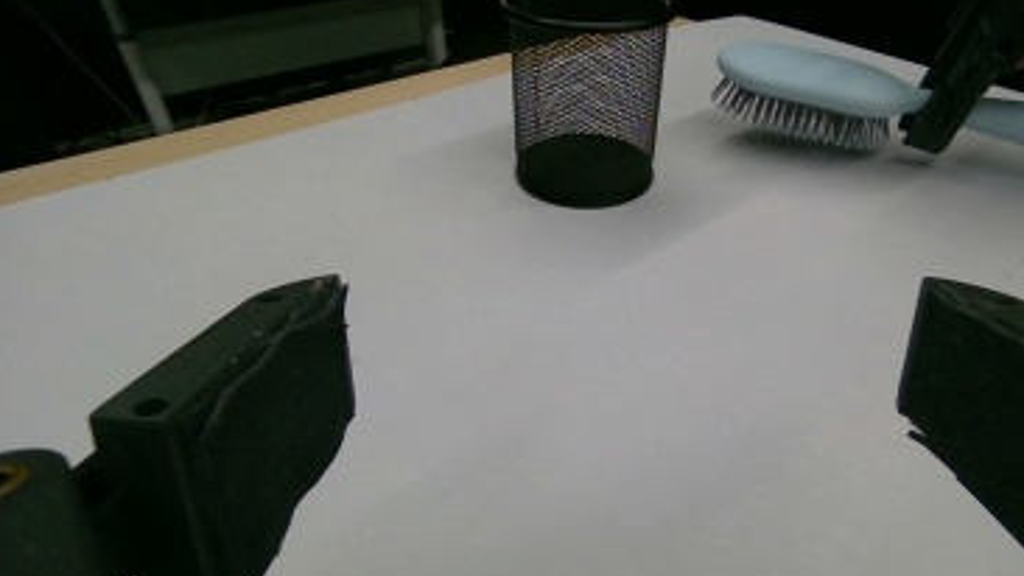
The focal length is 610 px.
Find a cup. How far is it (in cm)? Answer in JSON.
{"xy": [597, 102], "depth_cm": 30.4}
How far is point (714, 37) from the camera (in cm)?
59.0
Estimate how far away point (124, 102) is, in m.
1.577
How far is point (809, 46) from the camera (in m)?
0.585
